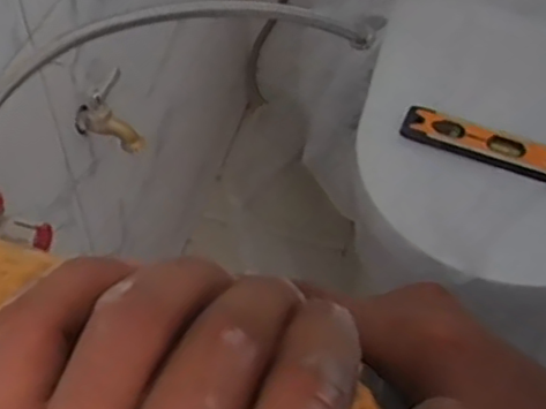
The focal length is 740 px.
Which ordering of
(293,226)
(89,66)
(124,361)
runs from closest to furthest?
1. (124,361)
2. (89,66)
3. (293,226)

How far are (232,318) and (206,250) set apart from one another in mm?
1062

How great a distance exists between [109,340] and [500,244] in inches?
25.03

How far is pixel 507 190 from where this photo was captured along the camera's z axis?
77.6 centimetres

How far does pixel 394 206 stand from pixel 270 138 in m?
0.505

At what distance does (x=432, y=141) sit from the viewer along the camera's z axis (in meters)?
0.810

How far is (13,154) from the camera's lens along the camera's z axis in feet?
2.204

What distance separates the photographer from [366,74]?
86.4cm

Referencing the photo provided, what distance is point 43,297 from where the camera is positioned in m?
0.176

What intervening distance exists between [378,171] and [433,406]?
0.603m

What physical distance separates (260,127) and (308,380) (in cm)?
114.4

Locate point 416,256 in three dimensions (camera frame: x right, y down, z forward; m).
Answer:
(0.143, 0.052, 0.741)

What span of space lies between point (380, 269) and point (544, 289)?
0.577 ft

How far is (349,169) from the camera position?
827 mm

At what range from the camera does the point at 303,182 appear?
1.142m

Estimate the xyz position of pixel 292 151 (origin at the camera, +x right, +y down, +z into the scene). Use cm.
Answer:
(3.1, -8.3, 116.5)

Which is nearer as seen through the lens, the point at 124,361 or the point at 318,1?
the point at 124,361

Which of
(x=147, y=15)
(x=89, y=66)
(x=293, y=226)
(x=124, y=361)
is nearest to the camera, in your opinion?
(x=124, y=361)

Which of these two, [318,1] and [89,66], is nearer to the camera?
[89,66]

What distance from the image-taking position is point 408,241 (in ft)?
2.421

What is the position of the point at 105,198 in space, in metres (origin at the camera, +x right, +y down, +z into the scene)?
(-0.194, -0.007, 0.860)

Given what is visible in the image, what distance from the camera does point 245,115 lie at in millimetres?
1372

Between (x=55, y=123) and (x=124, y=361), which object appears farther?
(x=55, y=123)
